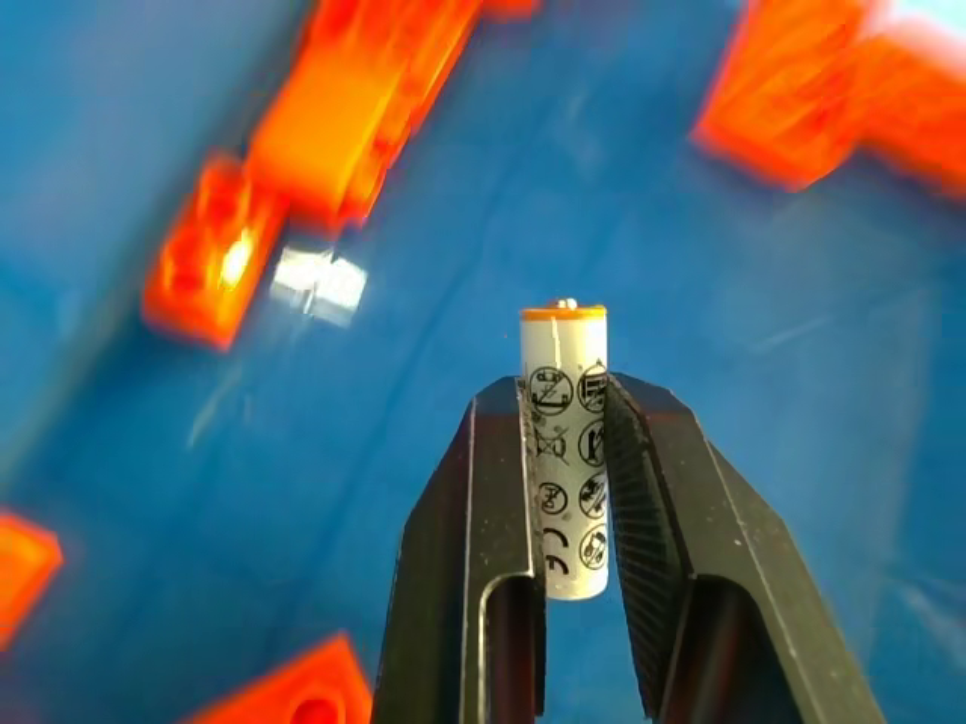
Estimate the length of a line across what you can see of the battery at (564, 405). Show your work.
Physical size ~ 5.1 cm
Opposite edges: (564, 300), (566, 599)
Size in pixels = sqrt((566 - 564)**2 + (599 - 300)**2) = 299 px
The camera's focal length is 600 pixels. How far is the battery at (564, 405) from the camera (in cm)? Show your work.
Depth = focal length * physical size / size in pixels = 600 * 5.1 / 299 = 10.2 cm
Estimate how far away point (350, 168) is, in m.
0.134
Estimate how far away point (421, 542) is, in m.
0.064
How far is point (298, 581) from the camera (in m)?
0.113
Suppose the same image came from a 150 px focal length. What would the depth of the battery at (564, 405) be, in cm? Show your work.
Depth = focal length * physical size / size in pixels = 150 * 5.1 / 299 = 2.6 cm
